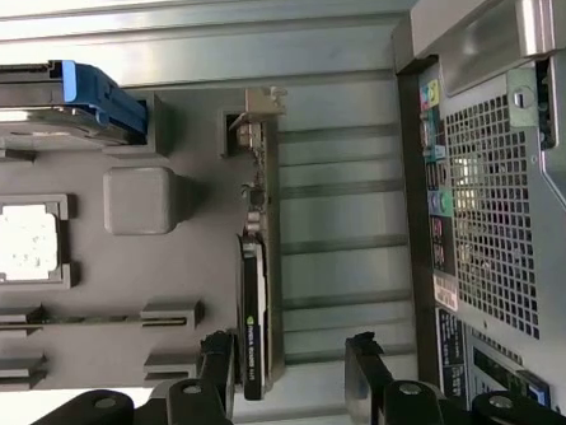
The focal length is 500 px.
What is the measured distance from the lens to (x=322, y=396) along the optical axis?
364 millimetres

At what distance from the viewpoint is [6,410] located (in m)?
0.354

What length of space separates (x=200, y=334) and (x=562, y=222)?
0.789ft

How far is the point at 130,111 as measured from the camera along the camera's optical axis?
0.265 metres

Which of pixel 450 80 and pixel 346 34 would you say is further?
pixel 346 34

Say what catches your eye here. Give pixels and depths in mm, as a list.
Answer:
- gpu (255, 284): 275 mm

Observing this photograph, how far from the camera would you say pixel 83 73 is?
18.7cm

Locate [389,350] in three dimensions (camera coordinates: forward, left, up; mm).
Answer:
(364, -76, -99)

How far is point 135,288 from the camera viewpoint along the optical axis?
13.64 inches

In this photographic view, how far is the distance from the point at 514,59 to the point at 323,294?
0.672 ft

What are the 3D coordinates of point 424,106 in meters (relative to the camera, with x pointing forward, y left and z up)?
(0.332, -0.093, 0.070)

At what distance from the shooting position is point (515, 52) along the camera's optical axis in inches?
8.28

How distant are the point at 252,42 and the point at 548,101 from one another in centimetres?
20.7

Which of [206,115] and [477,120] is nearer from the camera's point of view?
[477,120]

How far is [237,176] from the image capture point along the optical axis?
1.141 feet

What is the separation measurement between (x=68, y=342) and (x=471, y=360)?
27.7 cm

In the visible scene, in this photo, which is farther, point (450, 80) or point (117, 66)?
point (117, 66)

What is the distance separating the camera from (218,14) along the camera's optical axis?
34.9cm
